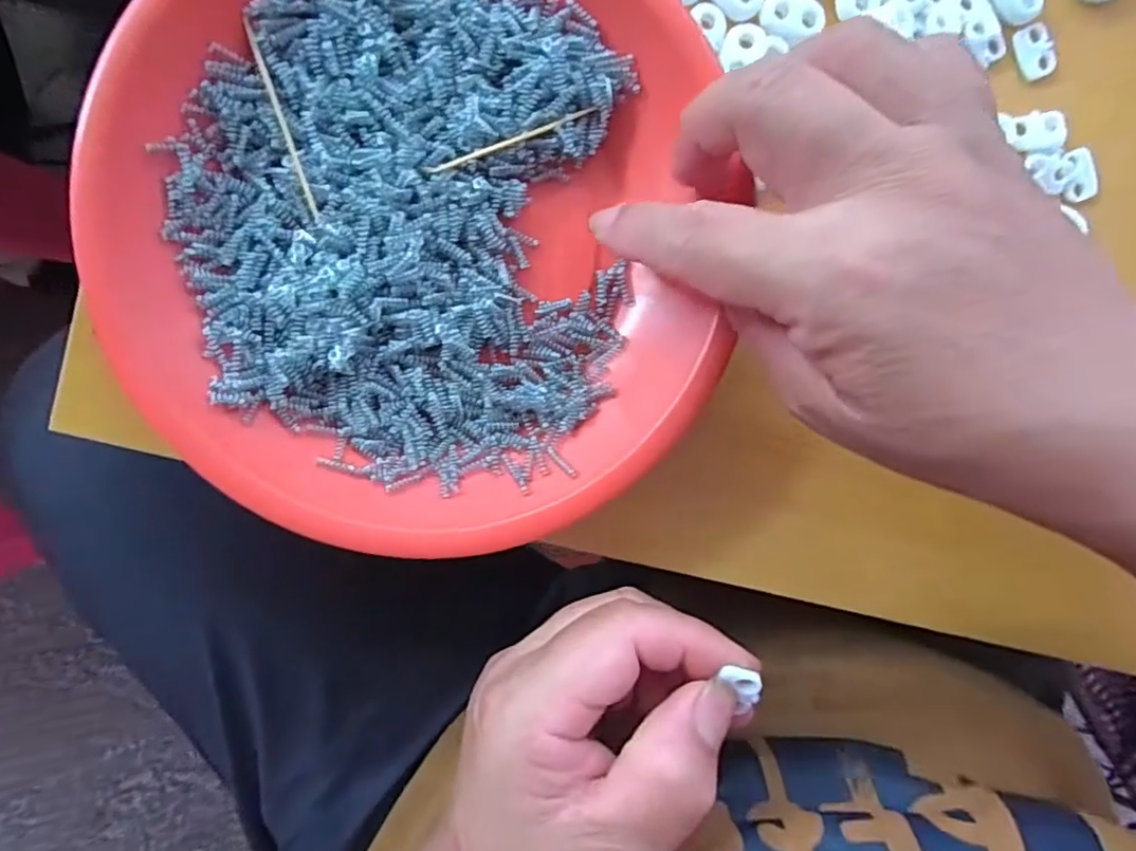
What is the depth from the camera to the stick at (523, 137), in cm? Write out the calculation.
Edges: (430, 174), (598, 110)
Real size across the view ≈ 5.7 cm
Size in pixels = √((598 − 430)² + (174 − 110)²) = 180 px
Focal length ≈ 630 px
Distance = focal length × real size ÷ size in pixels = 630 × 5.7 ÷ 180 = 19.9 cm
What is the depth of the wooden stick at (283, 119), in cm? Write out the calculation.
Edges: (243, 13), (317, 223)
Real size across the view ≈ 6.7 cm
Size in pixels = √((317 − 243)² + (223 − 13)²) = 223 px
Distance = focal length × real size ÷ size in pixels = 630 × 6.7 ÷ 223 = 18.9 cm
